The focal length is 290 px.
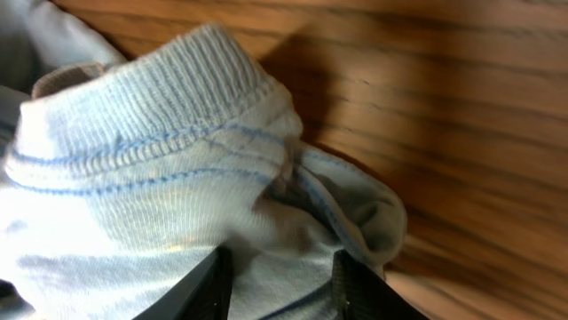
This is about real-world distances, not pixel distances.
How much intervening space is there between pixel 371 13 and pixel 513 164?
2.01 inches

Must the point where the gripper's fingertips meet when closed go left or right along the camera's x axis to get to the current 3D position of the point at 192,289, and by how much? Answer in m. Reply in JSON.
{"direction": "left", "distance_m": 0.020}

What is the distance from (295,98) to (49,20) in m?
0.11

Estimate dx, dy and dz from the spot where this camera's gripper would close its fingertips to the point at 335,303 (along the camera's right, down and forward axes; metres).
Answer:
(0.018, 0.012, -0.002)

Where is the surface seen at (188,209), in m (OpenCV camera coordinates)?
(-0.027, 0.015, 0.085)

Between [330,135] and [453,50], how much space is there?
37 mm

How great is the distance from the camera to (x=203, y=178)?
0.271ft

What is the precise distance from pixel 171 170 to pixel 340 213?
2.00 inches

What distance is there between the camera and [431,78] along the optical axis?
0.07 meters

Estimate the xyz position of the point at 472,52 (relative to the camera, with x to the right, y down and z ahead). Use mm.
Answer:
(44, -25, 66)

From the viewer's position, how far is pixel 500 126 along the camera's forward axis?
0.225 feet

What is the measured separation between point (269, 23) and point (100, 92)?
0.164 ft

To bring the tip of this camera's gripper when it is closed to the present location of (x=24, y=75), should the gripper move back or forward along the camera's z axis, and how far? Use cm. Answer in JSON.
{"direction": "forward", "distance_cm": 3.0}

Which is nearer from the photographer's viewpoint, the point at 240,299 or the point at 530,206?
the point at 530,206

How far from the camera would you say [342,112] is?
8.2 cm

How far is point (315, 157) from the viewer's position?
8.7cm

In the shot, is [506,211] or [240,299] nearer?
[506,211]

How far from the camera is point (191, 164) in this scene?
0.08 m

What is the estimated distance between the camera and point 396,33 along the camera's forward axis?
7.1 cm

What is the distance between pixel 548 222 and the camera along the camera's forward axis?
0.07 m

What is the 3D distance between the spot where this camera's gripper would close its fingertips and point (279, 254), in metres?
0.006

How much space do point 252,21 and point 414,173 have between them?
0.06m

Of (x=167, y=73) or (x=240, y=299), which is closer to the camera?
(x=167, y=73)

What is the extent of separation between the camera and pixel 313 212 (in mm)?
91

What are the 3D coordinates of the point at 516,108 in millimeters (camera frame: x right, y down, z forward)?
(55, -12, 66)
